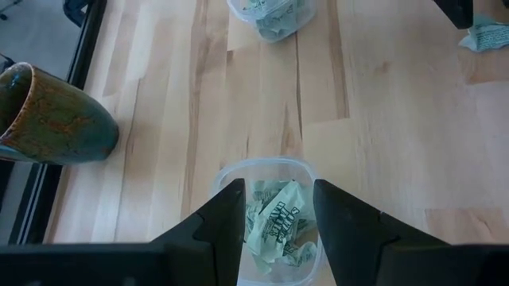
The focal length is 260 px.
move to the brown-gold mug in tool frame = Left 217 mm, up 0 mm, forward 150 mm.
